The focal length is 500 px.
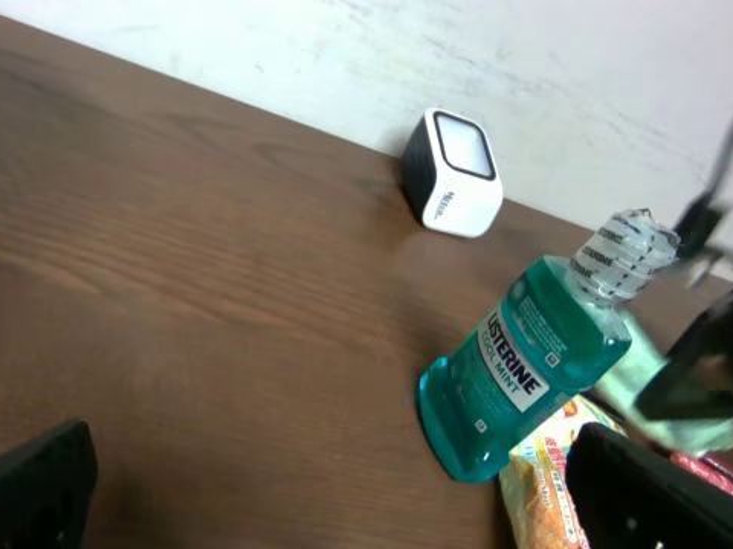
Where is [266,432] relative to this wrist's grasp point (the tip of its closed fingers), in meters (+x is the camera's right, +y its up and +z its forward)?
(-0.047, -0.053, 0.175)

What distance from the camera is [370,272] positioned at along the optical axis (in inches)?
16.88

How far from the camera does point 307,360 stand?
322 millimetres

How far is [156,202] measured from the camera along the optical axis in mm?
371

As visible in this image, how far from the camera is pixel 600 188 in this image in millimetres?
720

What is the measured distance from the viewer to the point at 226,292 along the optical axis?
0.335 meters

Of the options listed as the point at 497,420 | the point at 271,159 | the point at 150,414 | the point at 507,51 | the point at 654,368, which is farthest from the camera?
the point at 507,51

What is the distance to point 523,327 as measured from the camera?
26.3 cm

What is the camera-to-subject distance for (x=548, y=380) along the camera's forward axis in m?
0.252

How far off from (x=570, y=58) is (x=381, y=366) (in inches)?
18.08

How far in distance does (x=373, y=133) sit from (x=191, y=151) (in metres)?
0.249

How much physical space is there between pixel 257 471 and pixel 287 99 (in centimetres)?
44.7

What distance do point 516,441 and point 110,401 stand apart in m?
0.217

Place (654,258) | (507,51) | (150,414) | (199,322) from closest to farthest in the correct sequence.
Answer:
(654,258) → (150,414) → (199,322) → (507,51)

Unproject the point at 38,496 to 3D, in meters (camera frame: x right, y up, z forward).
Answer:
(-0.052, -0.035, 0.074)

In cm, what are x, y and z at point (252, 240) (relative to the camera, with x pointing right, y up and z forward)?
(-9.1, 2.7, 38.8)

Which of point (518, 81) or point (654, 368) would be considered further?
point (518, 81)

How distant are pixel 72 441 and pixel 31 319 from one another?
21.3cm

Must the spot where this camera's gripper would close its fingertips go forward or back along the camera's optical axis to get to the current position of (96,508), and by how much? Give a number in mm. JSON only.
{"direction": "forward", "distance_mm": 110}

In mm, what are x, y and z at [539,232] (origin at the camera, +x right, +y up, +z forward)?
(227, 55, 671)

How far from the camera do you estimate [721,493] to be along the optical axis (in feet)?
0.229

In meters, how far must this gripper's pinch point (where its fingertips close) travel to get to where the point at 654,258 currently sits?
0.190

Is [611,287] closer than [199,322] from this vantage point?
Yes

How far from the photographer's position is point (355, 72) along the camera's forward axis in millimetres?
567

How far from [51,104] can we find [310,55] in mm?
271

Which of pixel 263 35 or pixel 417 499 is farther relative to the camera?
pixel 263 35

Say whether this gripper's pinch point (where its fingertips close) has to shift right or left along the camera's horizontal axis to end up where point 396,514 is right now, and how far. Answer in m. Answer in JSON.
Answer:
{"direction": "right", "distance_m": 0.024}
